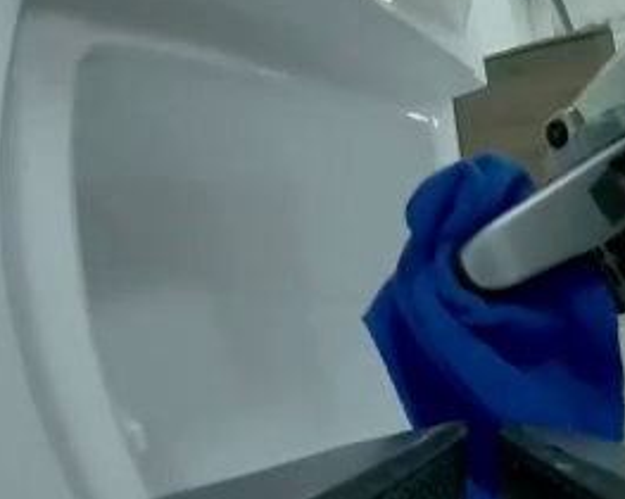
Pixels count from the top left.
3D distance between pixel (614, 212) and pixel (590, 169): 2.0 centimetres
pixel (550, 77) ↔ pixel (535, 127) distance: 13.6 centimetres
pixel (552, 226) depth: 10.8 centimetres
